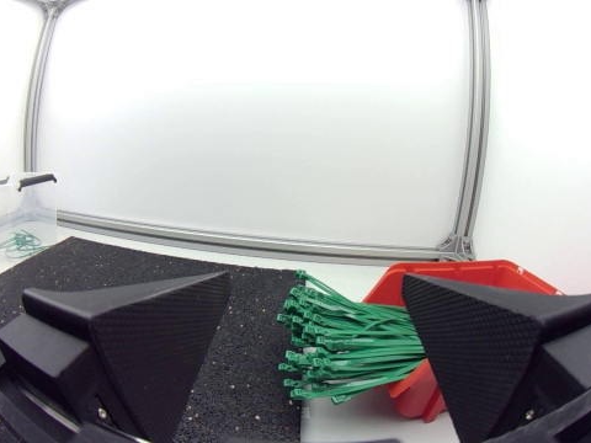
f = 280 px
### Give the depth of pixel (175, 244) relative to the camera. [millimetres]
623 millimetres

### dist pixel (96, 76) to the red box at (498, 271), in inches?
39.8 inches

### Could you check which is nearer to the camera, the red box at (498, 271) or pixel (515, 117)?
The red box at (498, 271)

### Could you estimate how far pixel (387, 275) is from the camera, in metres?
0.307 metres

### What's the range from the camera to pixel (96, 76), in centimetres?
56.8 centimetres

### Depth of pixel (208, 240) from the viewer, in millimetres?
620 millimetres

